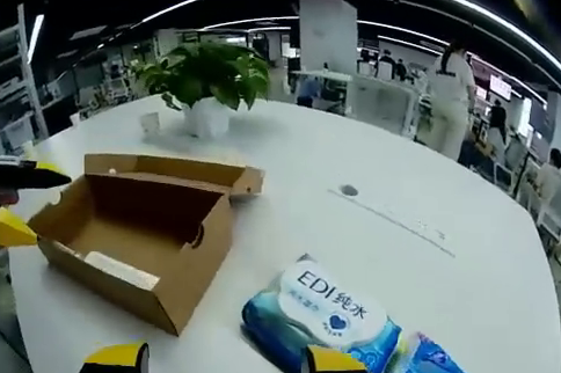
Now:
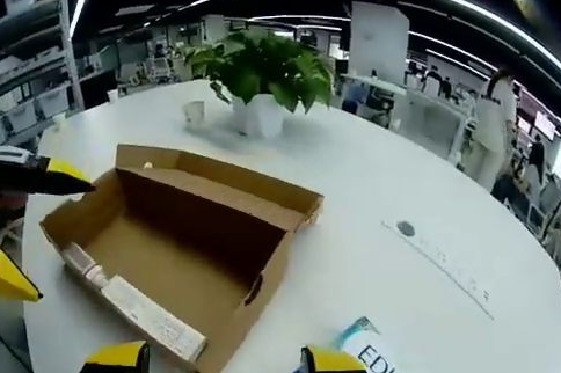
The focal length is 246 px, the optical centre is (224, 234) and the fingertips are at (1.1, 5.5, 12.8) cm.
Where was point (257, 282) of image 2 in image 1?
[200, 232]
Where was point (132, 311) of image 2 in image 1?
[104, 268]
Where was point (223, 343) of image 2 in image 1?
[178, 281]
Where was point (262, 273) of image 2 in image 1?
[203, 224]
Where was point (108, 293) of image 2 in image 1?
[86, 262]
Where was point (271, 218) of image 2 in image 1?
[212, 188]
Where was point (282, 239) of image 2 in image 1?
[219, 198]
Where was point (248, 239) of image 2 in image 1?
[197, 209]
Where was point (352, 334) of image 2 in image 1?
[291, 264]
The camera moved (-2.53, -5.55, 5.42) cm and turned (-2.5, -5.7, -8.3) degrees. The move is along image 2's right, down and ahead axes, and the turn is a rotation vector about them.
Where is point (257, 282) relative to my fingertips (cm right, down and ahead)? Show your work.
Match in image 1: (200, 232)
Lens distortion: small
Without the rotation = (200, 232) rotated by (2.5, 5.7, 8.3) degrees = (226, 220)
Shift in y = 220 - 282 = -62 px
Pixels from centre = 220 - 234 = -14 px
Depth = (focal length × move down - pixels from centre × move ahead) / shift = (246 × (-5.55) - (-14) × 5.42) / (-62) = (-1365.3 - (-75.88)) / (-62) = -1289.42 / (-62) = 20.8 cm
Right of the camera = (x - centre x) × depth / focal length = (257 - 224) × 20.8 / 246 = 2.8 cm
Down from the camera = (y - centre y) × depth / focal length = (282 - 234) × 20.8 / 246 = 4.1 cm
Offset = (right, down, depth) - fingertips = (2.8, 4.1, 20.8) - (1.1, 5.5, 12.8) = (1.7, -1.4, 8.0) cm
Between the fingers? no
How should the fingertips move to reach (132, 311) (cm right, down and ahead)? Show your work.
Match in image 1: (104, 268)
Lens distortion: significant, but it mostly cancels in the depth
Without the rotation = (104, 268) rotated by (2.5, 5.7, 8.3) degrees = (131, 241)
Shift in y = 241 - 311 = -70 px
Pixels from centre = 241 - 234 = 7 px
Depth = (focal length × move down - pixels from centre × move ahead) / shift = (246 × (-5.55) - 7 × 5.42) / (-70) = (-1365.3 - 37.94) / (-70) = -1403.24 / (-70) = 20.0 cm
Right of the camera ≈ -8.2 cm
Down from the camera ≈ 6.9 cm
Offset = (right, down, depth) - fingertips = (-8.2, 6.9, 20.0) - (1.1, 5.5, 12.8) = (-9.3, 1.4, 7.2) cm
Between the fingers? no
